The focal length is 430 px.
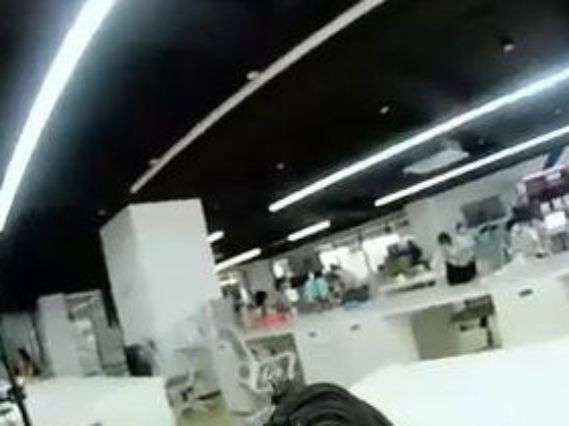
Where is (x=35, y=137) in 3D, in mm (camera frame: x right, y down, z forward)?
(-1946, -641, 2975)

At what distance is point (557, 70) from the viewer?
150.05 inches

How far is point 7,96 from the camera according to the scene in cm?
269.3

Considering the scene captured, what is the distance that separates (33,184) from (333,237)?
11.365 feet

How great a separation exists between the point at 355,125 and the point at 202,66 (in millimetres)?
2082

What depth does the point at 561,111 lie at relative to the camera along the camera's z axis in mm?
4400

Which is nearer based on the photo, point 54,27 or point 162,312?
point 54,27

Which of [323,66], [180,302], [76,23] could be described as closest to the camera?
[76,23]

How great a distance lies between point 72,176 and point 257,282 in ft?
7.962

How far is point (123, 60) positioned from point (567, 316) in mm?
3368

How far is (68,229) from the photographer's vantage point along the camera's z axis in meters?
5.271

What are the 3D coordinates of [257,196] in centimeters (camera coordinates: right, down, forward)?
(-32.1, -20.1, 525.4)

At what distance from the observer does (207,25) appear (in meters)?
2.813

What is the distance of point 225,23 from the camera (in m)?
2.834

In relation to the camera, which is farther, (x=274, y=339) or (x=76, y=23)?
(x=274, y=339)

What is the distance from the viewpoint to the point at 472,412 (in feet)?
1.922

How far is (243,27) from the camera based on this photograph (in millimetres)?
2907
